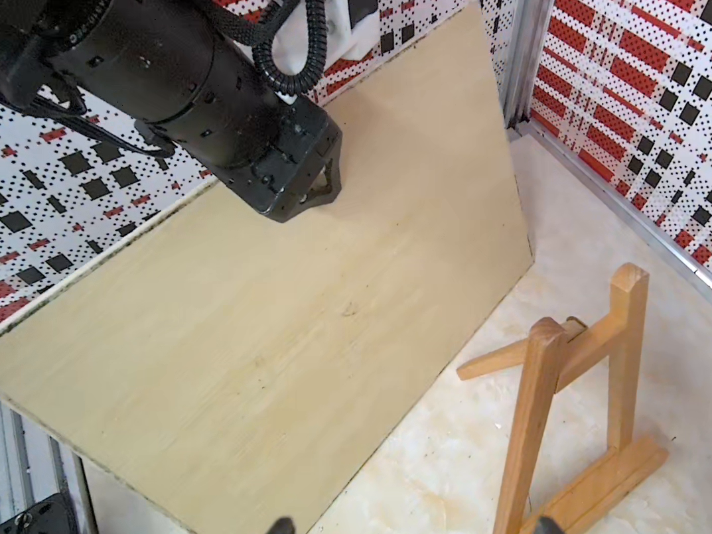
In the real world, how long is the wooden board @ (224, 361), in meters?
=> Around 0.438 meters.
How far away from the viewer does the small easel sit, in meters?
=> Around 0.279 meters.
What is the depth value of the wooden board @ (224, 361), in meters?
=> Around 0.316 meters.
